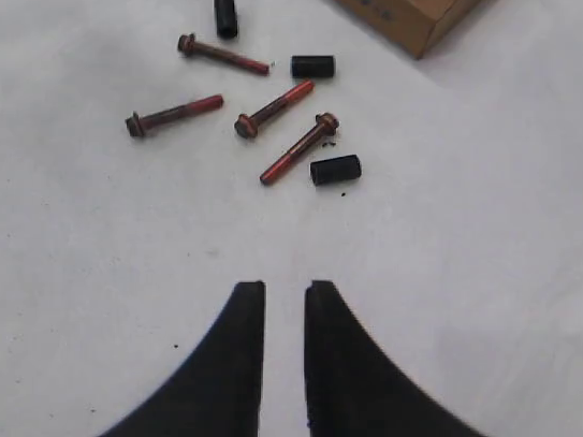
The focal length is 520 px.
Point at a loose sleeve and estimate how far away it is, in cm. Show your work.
Location: (335, 170)
Opposite edges: (310, 175), (361, 165)
Size in pixels = √((361 - 310)² + (175 - 165)²) = 52 px
Real size ≈ 3.8 cm
Distance from the camera = focal length × real size / size in pixels = 520 × 3.8 / 52 = 38.0 cm
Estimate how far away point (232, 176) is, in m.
0.384
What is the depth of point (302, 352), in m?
0.337
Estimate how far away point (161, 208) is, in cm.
37.1
